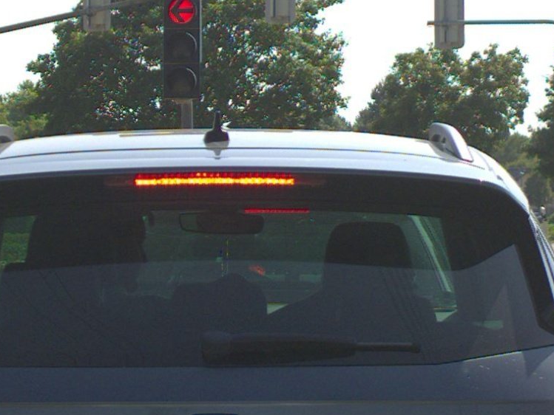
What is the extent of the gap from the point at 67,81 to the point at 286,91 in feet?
20.3

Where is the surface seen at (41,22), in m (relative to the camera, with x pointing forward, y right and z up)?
(51.69, -4.81, 3.75)

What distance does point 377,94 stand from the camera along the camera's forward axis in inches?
2792

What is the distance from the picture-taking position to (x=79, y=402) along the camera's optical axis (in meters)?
4.39

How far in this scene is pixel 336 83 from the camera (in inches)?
2684

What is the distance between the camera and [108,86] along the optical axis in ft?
230

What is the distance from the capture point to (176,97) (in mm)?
68003

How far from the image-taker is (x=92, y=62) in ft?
225

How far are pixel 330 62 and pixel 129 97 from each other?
7.17 meters

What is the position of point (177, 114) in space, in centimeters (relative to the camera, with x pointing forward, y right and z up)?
(6744, -264, 248)

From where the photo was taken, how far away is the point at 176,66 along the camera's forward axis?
6791cm

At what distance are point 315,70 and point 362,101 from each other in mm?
2987

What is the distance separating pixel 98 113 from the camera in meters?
68.6

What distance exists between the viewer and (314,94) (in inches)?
2681

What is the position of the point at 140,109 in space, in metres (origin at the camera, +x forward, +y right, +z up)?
(67.48, -3.65, 2.59)

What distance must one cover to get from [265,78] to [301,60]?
4.74 metres
